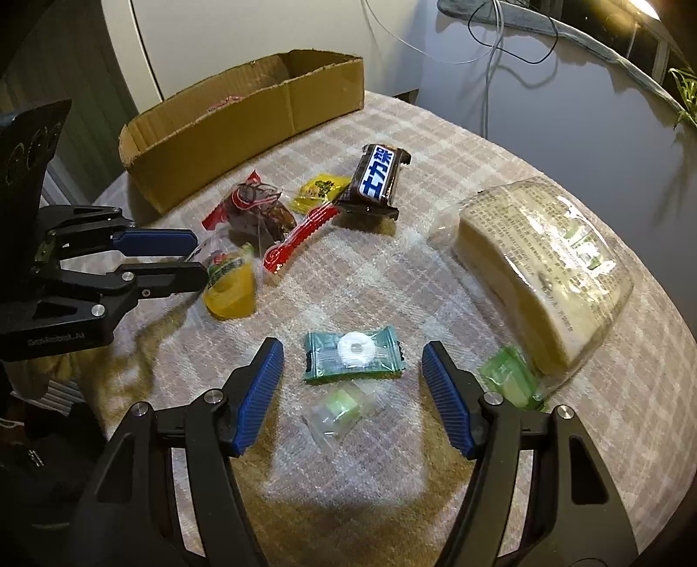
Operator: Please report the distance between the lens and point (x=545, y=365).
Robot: 0.105 m
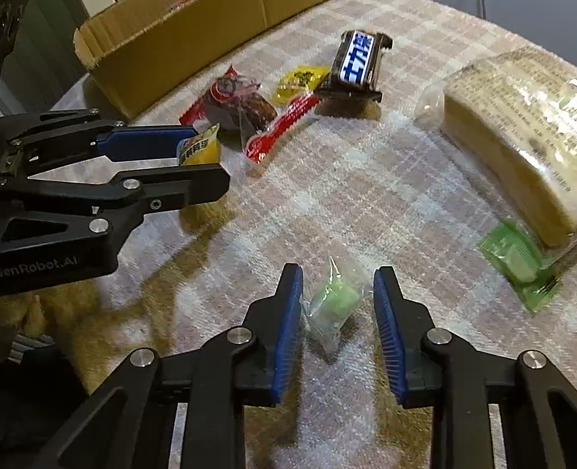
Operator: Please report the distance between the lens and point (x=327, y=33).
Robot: 0.232 m
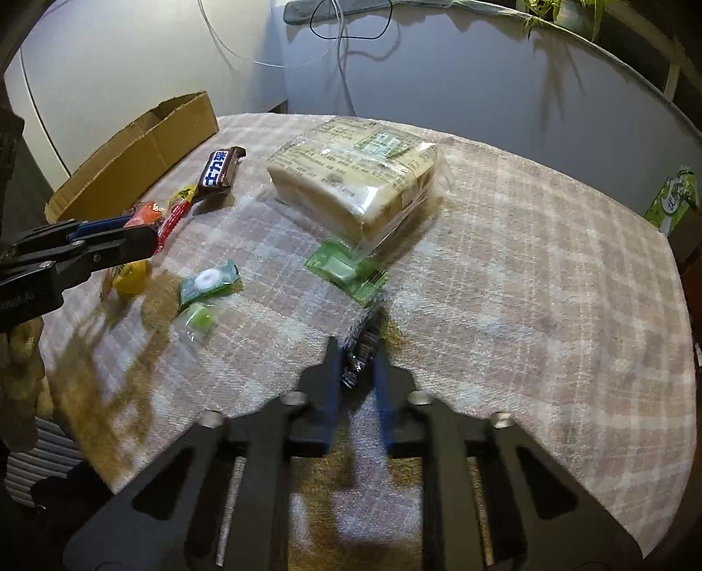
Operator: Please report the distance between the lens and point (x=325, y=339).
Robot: 0.134 m
